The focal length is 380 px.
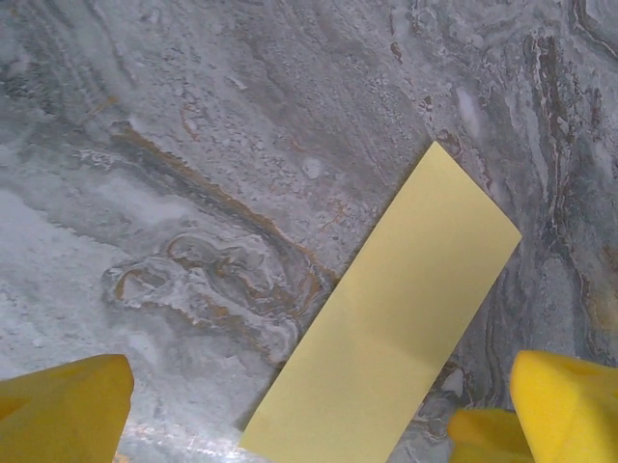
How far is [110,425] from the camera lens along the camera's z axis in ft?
0.280

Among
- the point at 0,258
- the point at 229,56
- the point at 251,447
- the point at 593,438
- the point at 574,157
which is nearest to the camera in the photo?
the point at 593,438

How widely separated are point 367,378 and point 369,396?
0.012 metres

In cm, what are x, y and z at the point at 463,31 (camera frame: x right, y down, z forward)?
(9.1, -12.2, 22.8)

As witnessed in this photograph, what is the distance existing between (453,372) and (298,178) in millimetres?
173

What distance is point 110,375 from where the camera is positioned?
8.5 centimetres

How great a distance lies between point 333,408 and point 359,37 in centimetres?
20.5

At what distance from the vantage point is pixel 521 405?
89mm

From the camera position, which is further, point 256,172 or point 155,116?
point 256,172

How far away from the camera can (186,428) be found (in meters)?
0.181

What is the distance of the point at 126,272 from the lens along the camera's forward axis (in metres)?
0.162

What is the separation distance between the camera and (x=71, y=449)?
7.3 cm

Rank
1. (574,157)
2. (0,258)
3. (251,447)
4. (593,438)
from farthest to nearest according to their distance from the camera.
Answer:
1. (574,157)
2. (251,447)
3. (0,258)
4. (593,438)

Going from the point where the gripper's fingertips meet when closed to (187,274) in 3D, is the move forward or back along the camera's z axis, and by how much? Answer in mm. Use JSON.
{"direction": "forward", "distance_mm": 80}

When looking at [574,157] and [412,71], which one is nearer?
[412,71]

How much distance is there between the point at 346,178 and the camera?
0.204 metres

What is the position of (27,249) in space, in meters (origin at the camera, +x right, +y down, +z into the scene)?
(-0.112, 0.007, 0.146)

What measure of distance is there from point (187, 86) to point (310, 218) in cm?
8.4

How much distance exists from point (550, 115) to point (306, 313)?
22.7cm

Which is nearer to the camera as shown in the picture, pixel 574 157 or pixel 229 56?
pixel 229 56

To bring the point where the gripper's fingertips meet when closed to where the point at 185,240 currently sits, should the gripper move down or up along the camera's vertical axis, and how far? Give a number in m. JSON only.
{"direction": "up", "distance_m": 0.031}

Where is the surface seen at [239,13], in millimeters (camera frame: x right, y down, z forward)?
(-34, -99, 171)

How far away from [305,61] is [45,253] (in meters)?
0.143

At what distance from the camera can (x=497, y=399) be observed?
28.1 centimetres

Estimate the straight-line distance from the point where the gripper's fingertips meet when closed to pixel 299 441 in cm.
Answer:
14.2

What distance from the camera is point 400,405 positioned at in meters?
0.239

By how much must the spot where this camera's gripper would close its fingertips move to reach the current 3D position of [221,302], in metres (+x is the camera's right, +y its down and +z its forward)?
(-0.046, -0.001, 0.089)
